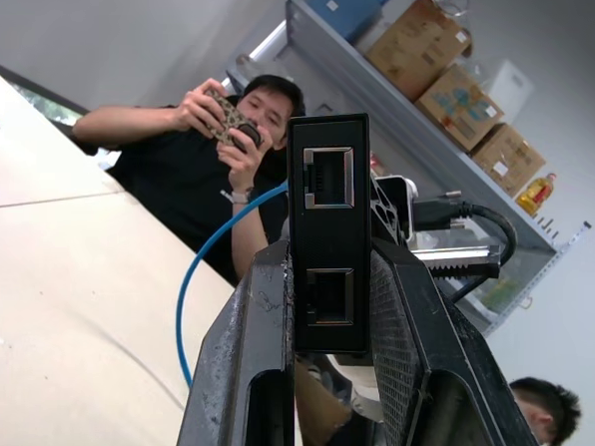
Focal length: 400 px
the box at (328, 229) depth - 9 centimeters
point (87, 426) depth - 23 centimeters
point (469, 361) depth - 6 centimeters
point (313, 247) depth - 9 centimeters
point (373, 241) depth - 10 centimeters
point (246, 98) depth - 106 centimeters
